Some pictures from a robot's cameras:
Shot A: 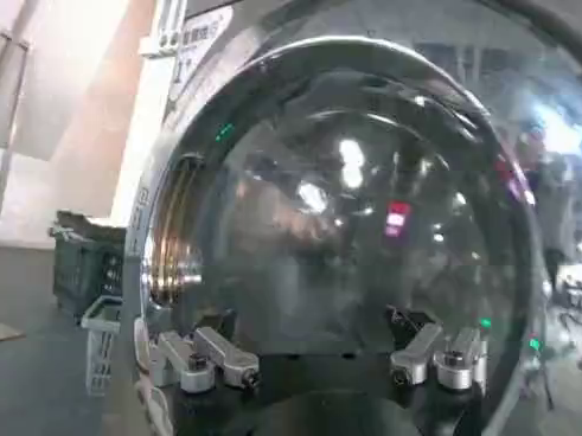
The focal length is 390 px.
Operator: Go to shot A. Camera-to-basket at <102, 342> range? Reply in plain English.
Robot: I'd say 1.06 m.
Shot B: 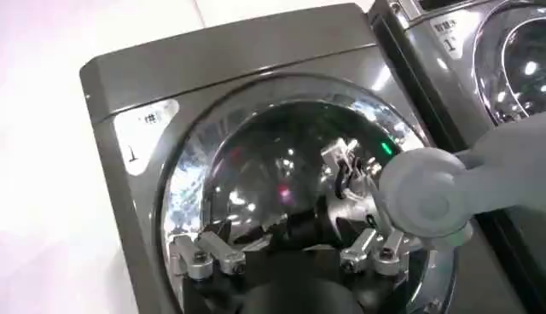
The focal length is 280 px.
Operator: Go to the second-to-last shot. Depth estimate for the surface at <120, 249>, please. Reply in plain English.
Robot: Somewhere near 1.55 m.
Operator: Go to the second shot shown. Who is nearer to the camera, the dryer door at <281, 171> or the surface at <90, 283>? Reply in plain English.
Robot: The dryer door at <281, 171> is closest.
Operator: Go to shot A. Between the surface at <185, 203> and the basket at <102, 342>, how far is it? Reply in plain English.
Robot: Straight line: 0.80 m.
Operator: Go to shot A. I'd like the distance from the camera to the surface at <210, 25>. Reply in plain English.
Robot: Somewhere near 0.52 m.
